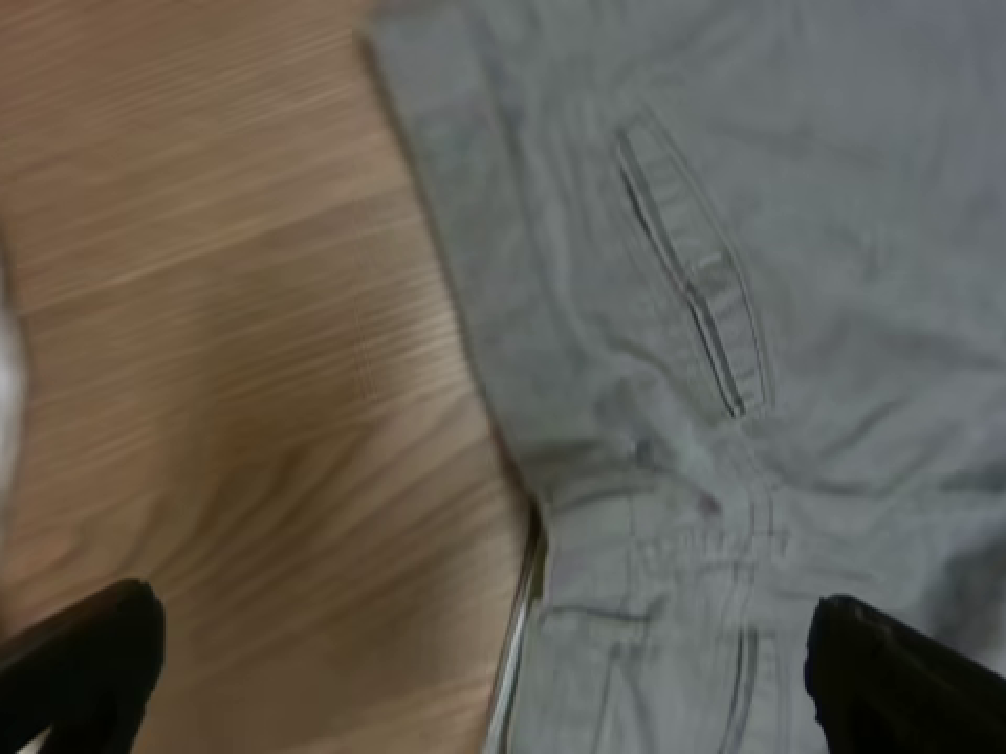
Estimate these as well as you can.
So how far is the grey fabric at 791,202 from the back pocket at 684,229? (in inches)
2.0
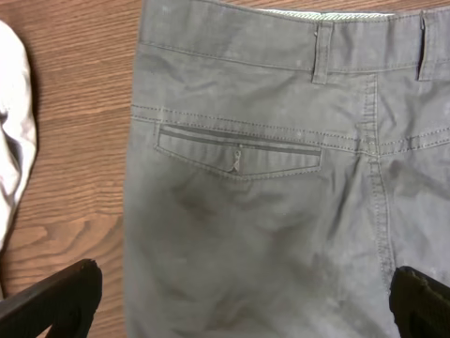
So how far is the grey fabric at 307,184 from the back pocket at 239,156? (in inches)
2.4
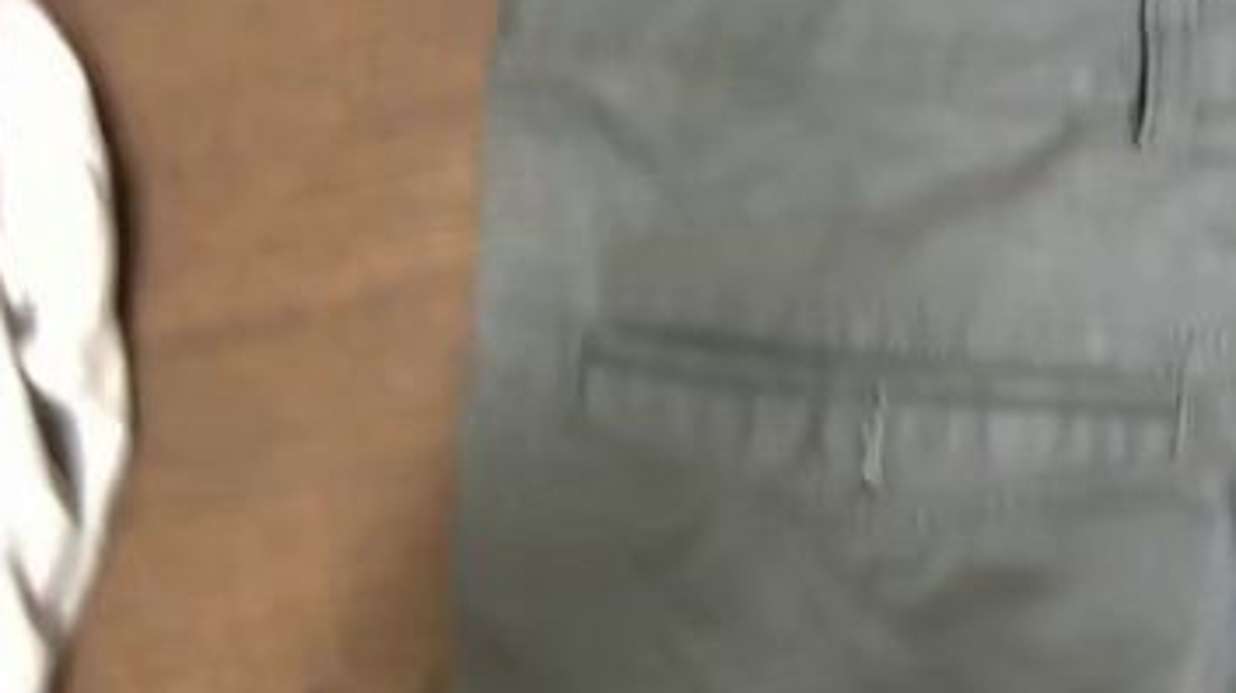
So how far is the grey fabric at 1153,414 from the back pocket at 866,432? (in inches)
2.5
